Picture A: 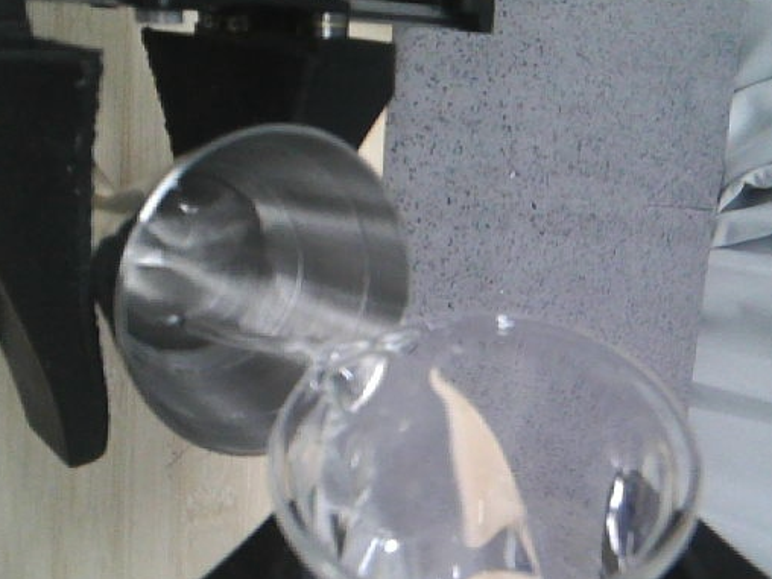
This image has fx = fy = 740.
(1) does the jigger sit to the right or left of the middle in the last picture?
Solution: left
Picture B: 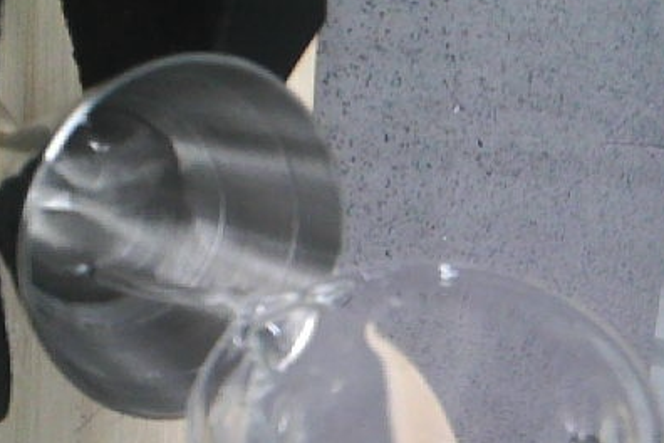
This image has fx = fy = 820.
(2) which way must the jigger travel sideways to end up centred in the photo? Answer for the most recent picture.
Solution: right
